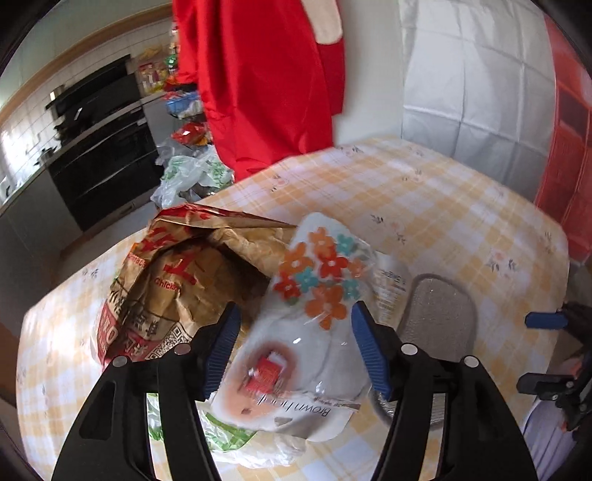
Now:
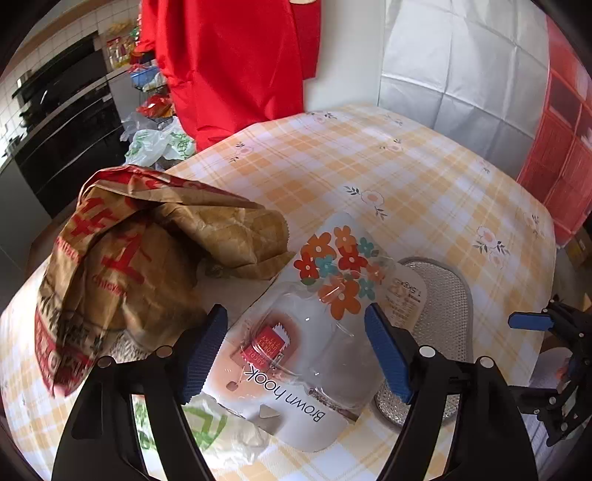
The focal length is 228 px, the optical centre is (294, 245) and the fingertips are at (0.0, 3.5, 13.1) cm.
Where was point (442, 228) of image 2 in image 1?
[457, 249]
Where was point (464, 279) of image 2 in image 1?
[473, 295]
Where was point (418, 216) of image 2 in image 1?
[435, 240]
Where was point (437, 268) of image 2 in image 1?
[448, 286]
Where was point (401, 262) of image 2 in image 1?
[415, 279]
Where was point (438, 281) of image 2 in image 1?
[447, 296]
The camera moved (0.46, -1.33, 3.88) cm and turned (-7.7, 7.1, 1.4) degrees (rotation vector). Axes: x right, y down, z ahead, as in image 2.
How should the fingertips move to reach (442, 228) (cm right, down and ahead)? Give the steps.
Same point in image 1: (457, 249)
Lens distortion: too large to triangulate
Depth ≈ 24.1 cm
Right of the camera ≈ 18.5 cm
Down from the camera ≈ -2.2 cm
Offset = (right, down, depth) − fingertips = (18.5, -2.2, 24.1) − (0.0, 3.5, 13.1) = (18.5, -5.7, 11.0) cm
Between the fingers? no
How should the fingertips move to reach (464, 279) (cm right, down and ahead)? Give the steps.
Same point in image 1: (473, 295)
Lens distortion: too large to triangulate
Depth ≈ 18.1 cm
Right of the camera ≈ 17.1 cm
Down from the camera ≈ 3.3 cm
Offset = (right, down, depth) − fingertips = (17.1, 3.3, 18.1) − (0.0, 3.5, 13.1) = (17.1, -0.2, 5.0) cm
Between the fingers? no
